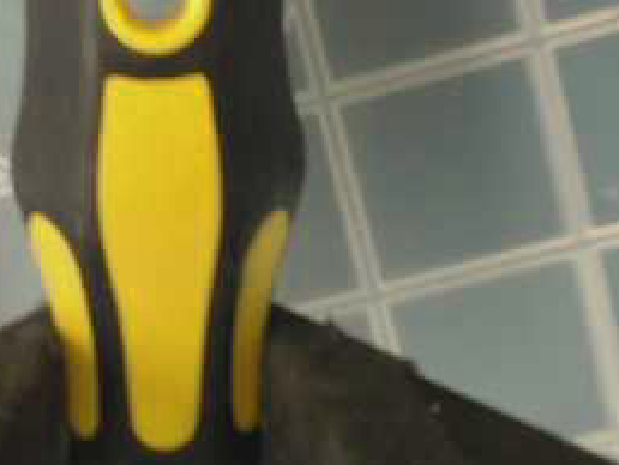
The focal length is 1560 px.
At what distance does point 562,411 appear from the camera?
0.20 meters

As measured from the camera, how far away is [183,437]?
0.13 meters

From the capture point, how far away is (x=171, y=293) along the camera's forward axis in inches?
4.85

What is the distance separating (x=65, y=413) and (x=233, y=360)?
17 mm

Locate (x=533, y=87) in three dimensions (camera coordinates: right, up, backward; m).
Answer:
(0.027, 0.018, -0.194)

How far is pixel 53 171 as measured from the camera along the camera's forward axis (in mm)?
122

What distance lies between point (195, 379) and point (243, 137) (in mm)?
21

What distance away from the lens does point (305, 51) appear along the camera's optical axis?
19.4 centimetres

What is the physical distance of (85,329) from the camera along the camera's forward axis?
4.93 inches

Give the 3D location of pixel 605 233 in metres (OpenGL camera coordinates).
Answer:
(0.037, 0.000, -0.197)

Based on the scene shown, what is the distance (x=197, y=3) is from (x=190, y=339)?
27 millimetres

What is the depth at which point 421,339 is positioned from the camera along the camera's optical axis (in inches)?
7.87

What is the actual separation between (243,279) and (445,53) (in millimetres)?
77

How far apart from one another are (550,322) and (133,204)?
0.299ft

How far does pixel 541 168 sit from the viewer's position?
196mm

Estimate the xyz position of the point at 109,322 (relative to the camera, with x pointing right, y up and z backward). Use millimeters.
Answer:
(-16, -7, -124)

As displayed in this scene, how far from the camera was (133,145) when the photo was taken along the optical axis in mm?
119
